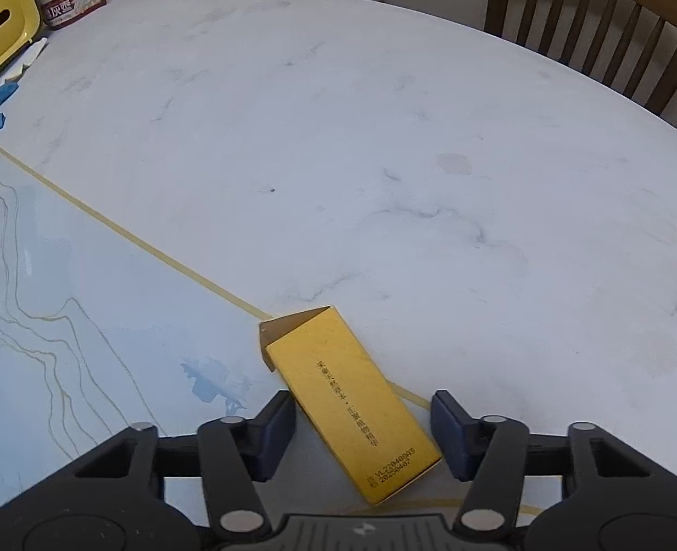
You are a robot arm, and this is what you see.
Determine whether the round table at (x=421, y=154) is positioned at a distance of less than 20 inches from the camera.
Answer: Yes.
Determine whether the yellow carton at (x=350, y=407) is positioned at a distance of less than 4 inches from the camera.
Answer: No.
Determine whether the spot at (x=294, y=380) is positioned at a distance of less than 3.8 inches from the camera.
Answer: No.
